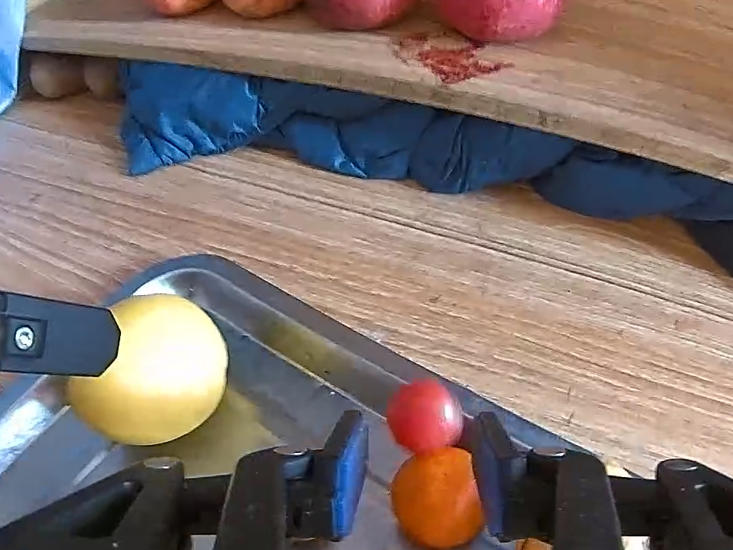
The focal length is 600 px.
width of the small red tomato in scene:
24 mm
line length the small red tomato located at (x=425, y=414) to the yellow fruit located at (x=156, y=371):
93 mm
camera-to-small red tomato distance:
184 mm
